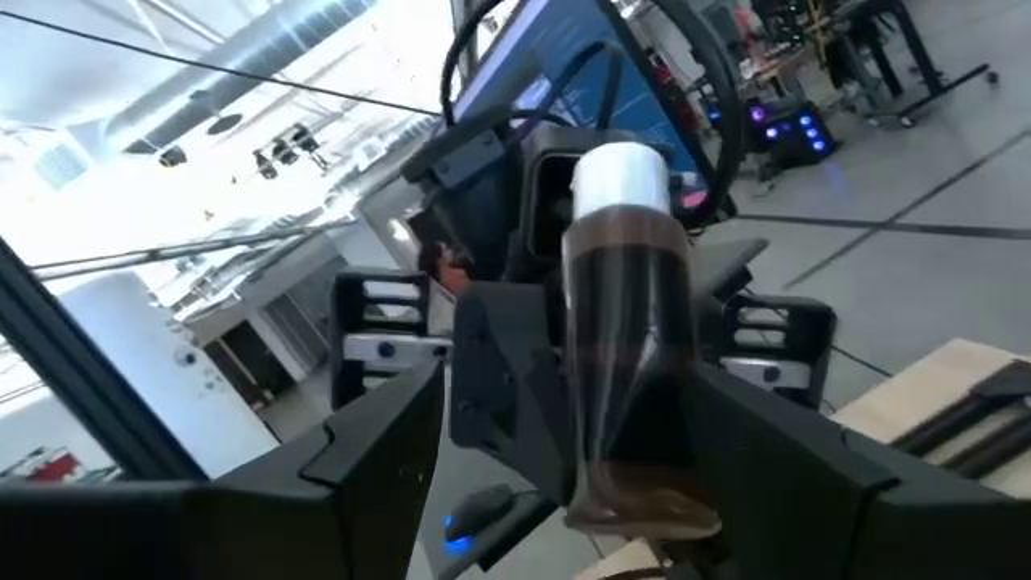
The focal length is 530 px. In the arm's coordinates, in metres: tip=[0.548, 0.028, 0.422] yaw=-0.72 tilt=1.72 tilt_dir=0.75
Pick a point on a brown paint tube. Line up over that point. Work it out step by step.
Brown paint tube: pixel (625, 347)
Where the gripper would land: (582, 405)
Gap right in the picture ≈ 0.013 m
Gap up in the picture ≈ 0.000 m
Picture right, in the arm's axes = (cos(yaw), sin(yaw)) = (cos(-0.72), sin(-0.72)) = (0.752, -0.659)
Picture up, in the arm's axes = (-sin(yaw), cos(yaw)) = (0.659, 0.752)
Move = gap right × picture right + gap up × picture up = 0.013 × (0.752, -0.659) + 0.000 × (0.659, 0.752) = (0.010, -0.009) m
New position = tip + move = (0.548, 0.028) + (0.010, -0.009) = (0.558, 0.019) m
Distance to move = √(0.010² + (-0.009)²) = 0.013 m
Already lined up (within 0.02 m)? 0.013 < 0.02, so yes
